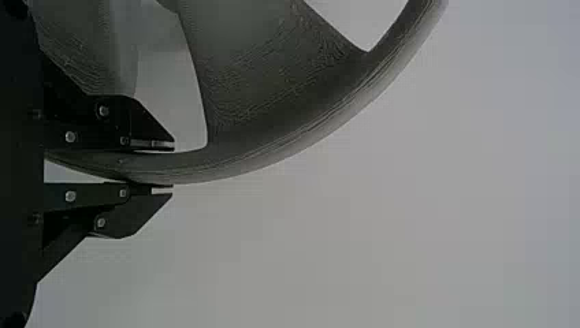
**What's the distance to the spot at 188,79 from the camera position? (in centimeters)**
Close to 23.6 centimeters.

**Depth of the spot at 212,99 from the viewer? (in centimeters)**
Maybe 13.2 centimeters.

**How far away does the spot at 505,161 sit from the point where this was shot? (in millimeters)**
The depth is 224 millimeters.

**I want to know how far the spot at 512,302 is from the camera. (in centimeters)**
Around 21.1 centimeters.

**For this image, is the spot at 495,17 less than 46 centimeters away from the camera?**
yes

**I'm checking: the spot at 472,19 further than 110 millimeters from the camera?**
yes

